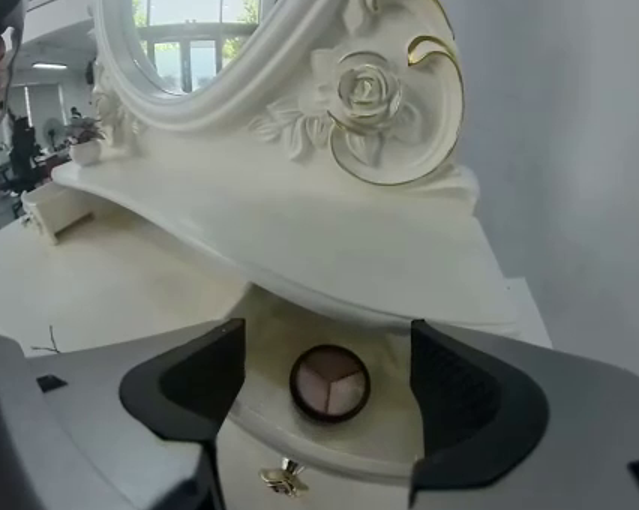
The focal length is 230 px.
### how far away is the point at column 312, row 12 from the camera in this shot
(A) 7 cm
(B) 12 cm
B

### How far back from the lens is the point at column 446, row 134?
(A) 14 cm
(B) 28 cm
A

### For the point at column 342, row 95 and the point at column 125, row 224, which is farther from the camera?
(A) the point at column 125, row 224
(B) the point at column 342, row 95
A

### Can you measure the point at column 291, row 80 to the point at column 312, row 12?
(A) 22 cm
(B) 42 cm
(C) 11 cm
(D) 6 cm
D

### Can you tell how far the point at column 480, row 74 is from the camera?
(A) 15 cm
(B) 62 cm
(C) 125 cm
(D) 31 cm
A

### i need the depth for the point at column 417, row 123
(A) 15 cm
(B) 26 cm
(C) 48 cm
A

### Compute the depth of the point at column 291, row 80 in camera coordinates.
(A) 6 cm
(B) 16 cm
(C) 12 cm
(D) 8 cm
B

